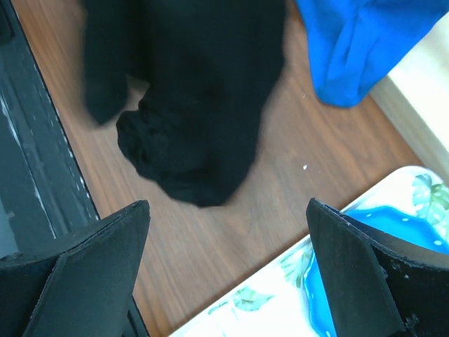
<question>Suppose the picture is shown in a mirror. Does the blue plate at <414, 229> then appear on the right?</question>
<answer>no</answer>
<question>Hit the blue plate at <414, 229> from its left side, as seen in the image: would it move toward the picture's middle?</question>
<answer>no</answer>
